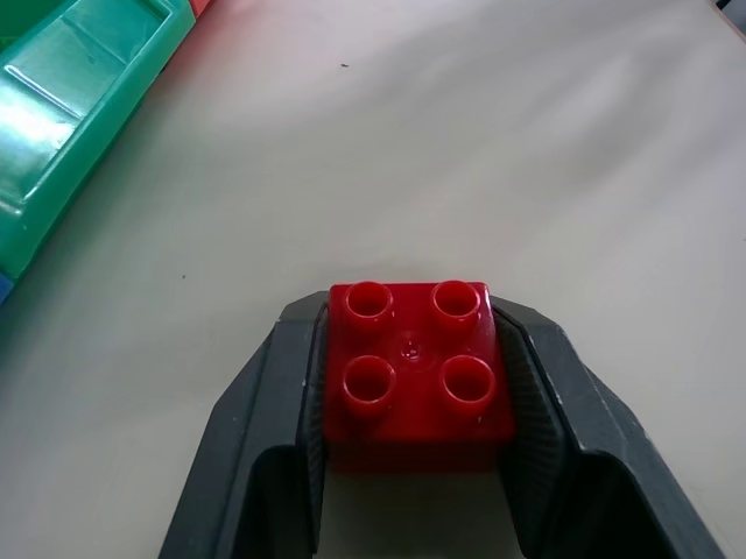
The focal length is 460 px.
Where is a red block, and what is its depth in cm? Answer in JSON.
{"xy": [417, 402], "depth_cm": 7.4}
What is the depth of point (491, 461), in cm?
7.7
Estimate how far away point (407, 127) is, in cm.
15.6
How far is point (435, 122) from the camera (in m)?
0.156
